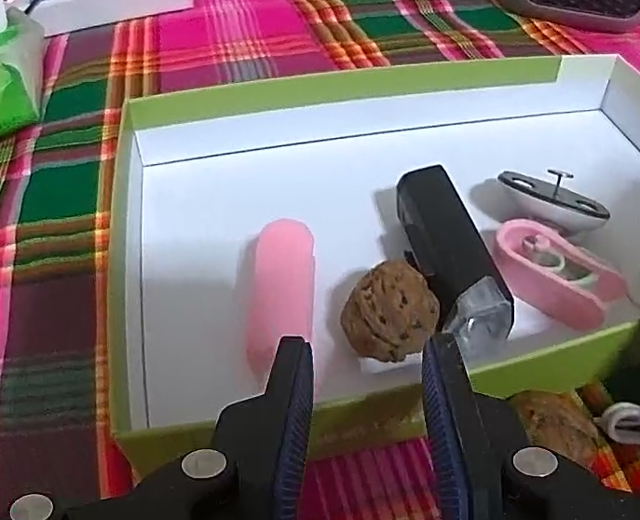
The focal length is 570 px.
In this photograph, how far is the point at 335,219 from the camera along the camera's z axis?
0.223 m

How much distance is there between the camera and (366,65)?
0.312 meters

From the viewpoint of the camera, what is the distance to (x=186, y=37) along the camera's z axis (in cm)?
34.1

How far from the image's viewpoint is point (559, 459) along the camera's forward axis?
7.8 centimetres

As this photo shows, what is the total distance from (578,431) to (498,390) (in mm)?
25

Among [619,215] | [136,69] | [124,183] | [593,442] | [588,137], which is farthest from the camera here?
[136,69]

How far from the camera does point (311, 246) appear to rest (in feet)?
0.595

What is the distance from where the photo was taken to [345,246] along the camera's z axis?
21.3 cm

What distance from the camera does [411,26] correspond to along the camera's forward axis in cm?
35.2

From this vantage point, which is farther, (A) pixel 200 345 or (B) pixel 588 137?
(B) pixel 588 137

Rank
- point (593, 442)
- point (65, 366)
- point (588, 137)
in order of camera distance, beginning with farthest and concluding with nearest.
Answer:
point (588, 137) → point (65, 366) → point (593, 442)

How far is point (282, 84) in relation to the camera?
23.0 centimetres

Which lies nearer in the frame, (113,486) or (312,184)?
(113,486)

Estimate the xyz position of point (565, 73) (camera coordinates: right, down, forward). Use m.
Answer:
(0.122, -0.091, 0.254)

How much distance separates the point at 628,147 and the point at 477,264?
5.81 inches

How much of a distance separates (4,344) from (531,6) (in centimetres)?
37.2

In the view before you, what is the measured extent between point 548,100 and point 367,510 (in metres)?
0.215

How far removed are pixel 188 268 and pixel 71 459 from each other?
8.1cm

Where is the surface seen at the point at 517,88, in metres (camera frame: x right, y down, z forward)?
(0.095, -0.082, 0.256)

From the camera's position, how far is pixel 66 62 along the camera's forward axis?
325 mm

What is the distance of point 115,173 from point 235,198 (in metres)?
0.056

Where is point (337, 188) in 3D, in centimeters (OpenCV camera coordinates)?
(0.7, -2.9, 23.4)

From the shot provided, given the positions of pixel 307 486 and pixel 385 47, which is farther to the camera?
pixel 385 47
